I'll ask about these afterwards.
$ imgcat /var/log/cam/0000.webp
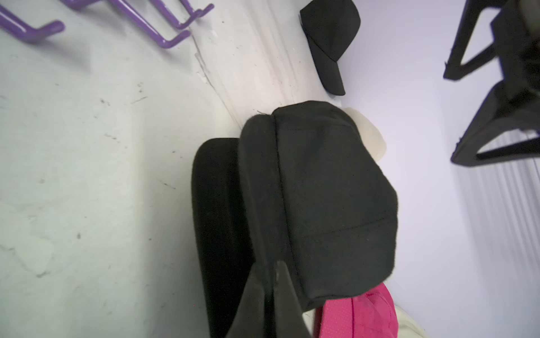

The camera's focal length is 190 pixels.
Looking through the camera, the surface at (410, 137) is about 45.2 centimetres away.
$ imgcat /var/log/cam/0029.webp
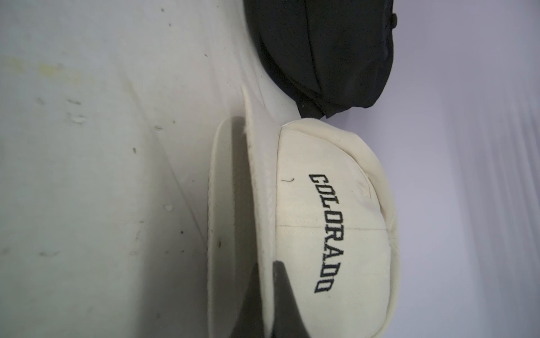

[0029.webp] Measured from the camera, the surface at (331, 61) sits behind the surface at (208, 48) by 7.3 centimetres.
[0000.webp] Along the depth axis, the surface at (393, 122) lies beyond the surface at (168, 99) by 33.2 centimetres.
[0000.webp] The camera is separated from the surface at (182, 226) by 13.4 centimetres.
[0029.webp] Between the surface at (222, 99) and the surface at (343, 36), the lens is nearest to the surface at (222, 99).
